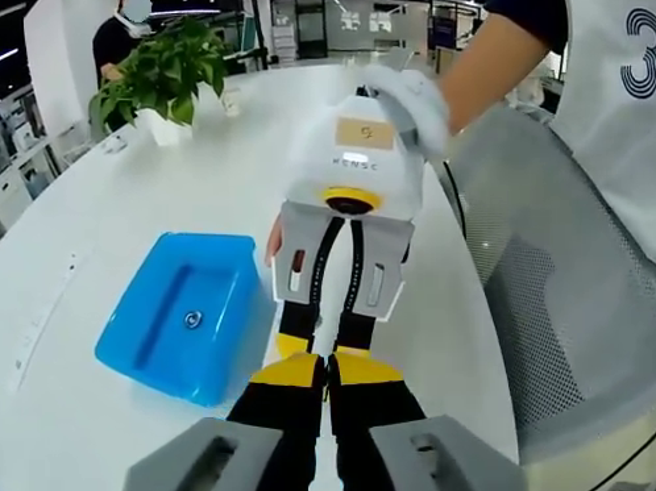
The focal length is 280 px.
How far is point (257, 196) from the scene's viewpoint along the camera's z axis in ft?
1.361

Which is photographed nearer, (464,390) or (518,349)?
(464,390)

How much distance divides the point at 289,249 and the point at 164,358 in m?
0.179

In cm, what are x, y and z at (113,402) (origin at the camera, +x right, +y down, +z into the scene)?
(-20.8, 15.9, 17.9)

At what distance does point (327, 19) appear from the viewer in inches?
178.57

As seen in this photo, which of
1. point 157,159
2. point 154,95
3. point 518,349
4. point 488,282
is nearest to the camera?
point 518,349

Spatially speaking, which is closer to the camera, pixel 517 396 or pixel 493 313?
pixel 517 396

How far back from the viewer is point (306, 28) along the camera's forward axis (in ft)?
15.569

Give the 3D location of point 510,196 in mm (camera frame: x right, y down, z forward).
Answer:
(242, -61, 307)

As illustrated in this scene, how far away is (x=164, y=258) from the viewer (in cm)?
27.7

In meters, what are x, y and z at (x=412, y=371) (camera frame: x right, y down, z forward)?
(0.072, 0.109, 0.213)

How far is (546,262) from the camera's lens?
0.246 m

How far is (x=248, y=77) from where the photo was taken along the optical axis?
1369mm

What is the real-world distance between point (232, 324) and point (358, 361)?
0.158m

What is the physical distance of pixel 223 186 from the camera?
445mm

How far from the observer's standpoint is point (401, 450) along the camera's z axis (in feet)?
0.155

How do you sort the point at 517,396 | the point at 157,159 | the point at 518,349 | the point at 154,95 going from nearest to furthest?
the point at 517,396 → the point at 518,349 → the point at 154,95 → the point at 157,159

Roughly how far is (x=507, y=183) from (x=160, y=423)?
0.476m

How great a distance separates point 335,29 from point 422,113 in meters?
6.504

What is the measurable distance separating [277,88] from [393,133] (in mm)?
1106

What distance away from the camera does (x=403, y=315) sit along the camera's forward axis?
0.257 meters

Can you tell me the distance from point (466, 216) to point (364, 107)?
0.314m

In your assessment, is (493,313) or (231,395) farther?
(493,313)
